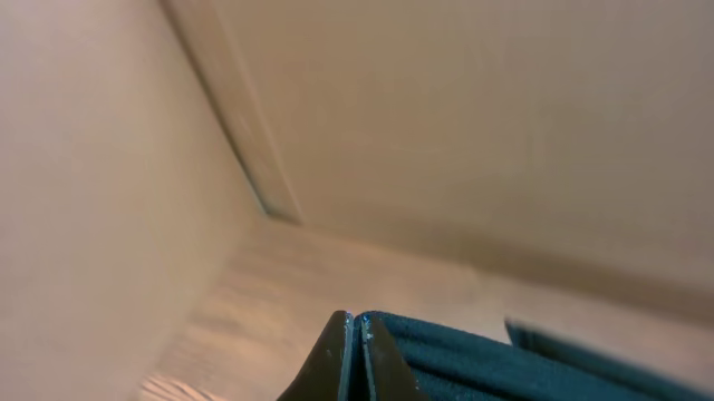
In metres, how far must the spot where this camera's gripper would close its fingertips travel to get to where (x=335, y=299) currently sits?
0.638

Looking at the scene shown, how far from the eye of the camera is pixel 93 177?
0.472 meters

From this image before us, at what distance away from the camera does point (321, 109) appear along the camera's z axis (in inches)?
21.08

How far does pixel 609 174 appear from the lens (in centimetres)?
45.7

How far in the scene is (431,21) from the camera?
0.384 m

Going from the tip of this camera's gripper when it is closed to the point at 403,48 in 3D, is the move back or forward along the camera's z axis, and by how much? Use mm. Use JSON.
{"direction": "forward", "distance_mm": 323}

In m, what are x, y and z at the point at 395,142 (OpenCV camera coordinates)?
(0.055, -0.088, 0.535)

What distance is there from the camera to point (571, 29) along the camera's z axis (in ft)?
1.142

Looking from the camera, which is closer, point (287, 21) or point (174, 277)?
point (287, 21)

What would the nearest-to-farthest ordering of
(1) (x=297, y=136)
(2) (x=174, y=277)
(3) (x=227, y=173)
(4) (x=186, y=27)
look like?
(4) (x=186, y=27) → (1) (x=297, y=136) → (2) (x=174, y=277) → (3) (x=227, y=173)

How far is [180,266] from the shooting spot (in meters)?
0.648

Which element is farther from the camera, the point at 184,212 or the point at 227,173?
the point at 227,173

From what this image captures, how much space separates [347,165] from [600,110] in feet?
1.190

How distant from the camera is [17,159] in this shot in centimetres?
39.6

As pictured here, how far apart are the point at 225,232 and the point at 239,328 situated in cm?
19.5

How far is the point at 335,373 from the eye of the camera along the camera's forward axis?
6.2cm

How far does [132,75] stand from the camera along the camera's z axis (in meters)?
0.488

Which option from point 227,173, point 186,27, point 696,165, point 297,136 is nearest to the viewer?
point 696,165

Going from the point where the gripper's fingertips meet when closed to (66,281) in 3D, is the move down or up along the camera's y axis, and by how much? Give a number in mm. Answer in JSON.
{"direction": "down", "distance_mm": 71}

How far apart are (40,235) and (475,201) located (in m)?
0.588

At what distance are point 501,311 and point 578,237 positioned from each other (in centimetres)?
20.2

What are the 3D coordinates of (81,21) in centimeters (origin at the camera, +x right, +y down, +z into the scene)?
(-32.5, -21.2, 42.2)

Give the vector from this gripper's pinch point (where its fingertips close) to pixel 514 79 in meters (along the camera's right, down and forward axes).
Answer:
(0.176, -0.170, 0.308)

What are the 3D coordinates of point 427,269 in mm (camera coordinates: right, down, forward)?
(143, 139, 749)

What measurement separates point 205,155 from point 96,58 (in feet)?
0.748

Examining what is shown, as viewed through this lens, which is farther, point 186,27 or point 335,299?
point 335,299
